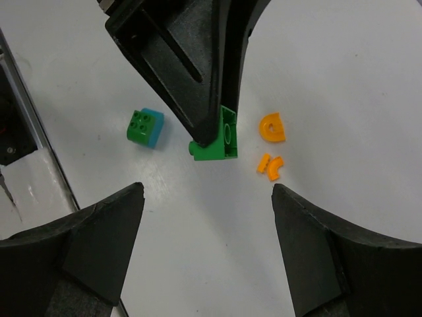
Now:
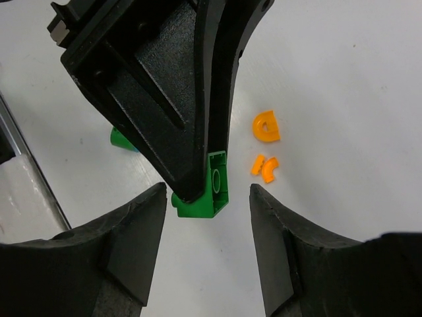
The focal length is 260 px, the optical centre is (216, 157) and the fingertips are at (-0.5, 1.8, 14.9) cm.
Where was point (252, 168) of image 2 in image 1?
[258, 166]
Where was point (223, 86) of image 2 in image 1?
[234, 57]
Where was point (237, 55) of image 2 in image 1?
[246, 32]
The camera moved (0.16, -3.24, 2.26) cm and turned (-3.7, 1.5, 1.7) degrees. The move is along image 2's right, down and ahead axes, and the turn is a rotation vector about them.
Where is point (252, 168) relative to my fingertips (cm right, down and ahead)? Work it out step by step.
Match in image 1: (258, 166)
Lens distortion: small
With the camera's turn undone = (258, 166) rotated by (3.7, -1.5, -1.7) degrees = (251, 148)
Shift in y = 148 − 168 = -20 px
Pixels from centre = 148 − 157 = -9 px
Depth = (focal length × move down − pixels from centre × move ahead) / shift = (260 × (-3.24) − (-9) × 2.26) / (-20) = (-842.4 − (-20.34)) / (-20) = -822.06 / (-20) = 41.1 cm
Right of the camera = (x − centre x) × depth / focal length = (252 − 216) × 41.1 / 260 = 5.7 cm
Down from the camera = (y − centre y) × depth / focal length = (168 − 157) × 41.1 / 260 = 1.7 cm
Offset = (right, down, depth) − fingertips = (5.7, 1.7, 41.1) − (-0.5, 1.8, 14.9) = (6.2, -0.1, 26.2) cm
Is that point where the fingertips would close? no
